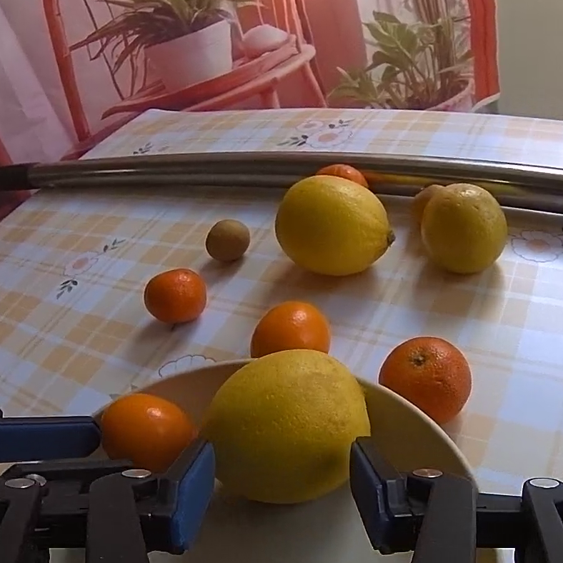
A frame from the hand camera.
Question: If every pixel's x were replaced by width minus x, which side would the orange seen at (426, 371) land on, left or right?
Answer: left

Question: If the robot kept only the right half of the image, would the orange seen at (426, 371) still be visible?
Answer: yes

